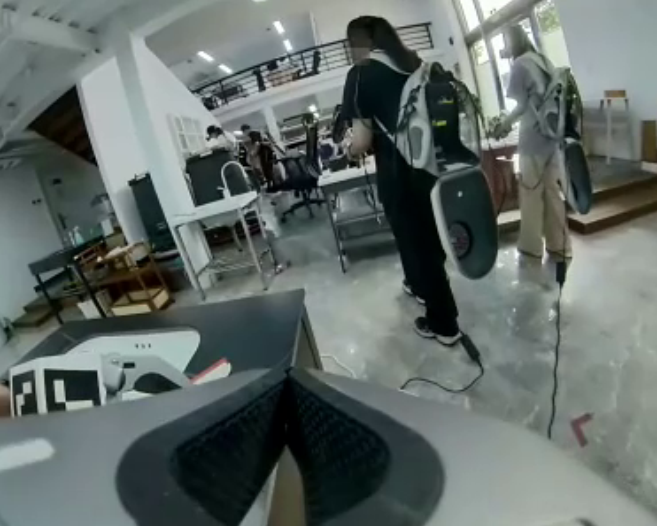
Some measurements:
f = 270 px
Prompt: Which is nearest the camera out of the table at [247, 323] and the surface at [92, 89]?
Response: the table at [247, 323]

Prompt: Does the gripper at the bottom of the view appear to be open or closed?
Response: Closed

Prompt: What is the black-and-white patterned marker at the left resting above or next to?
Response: The dark tabletop

Prompt: Of the surface at [388, 286] and the surface at [289, 204], is the latter farther from the camera? (yes/no)
Response: yes

Prompt: Tell me the distance between the camera and the surface at [130, 326]. Use m. Round it.
Response: around 0.6 m

Prompt: Estimate how far the surface at [139, 216] lies from the table at [247, 323] in the physical scene. Use m. Round it.
Response: around 3.1 m

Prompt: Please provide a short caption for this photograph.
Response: Two people wearing backpack equipment in a bright workspace

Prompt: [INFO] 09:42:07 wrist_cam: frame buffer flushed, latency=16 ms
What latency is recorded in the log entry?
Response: 16 ms

